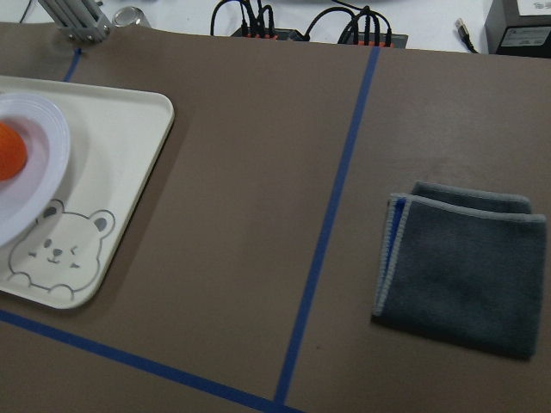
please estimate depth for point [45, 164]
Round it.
It's about 48 cm away.
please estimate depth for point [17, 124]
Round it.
It's about 49 cm away.
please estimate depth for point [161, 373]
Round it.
It's about 36 cm away.
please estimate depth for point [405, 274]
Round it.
It's about 34 cm away.
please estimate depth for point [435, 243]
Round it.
It's about 35 cm away.
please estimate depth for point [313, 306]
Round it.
It's about 36 cm away.
